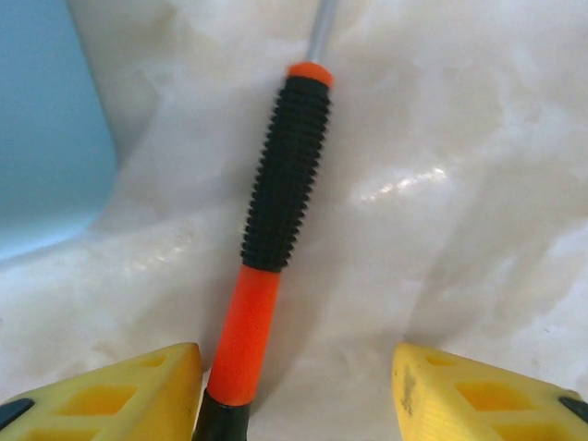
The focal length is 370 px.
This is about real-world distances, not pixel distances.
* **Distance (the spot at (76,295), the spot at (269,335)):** 2 inches
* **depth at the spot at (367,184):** 4 inches
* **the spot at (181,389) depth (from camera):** 3 inches
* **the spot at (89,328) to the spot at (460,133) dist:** 4 inches
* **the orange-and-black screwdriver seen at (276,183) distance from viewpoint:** 3 inches
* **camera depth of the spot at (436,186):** 4 inches
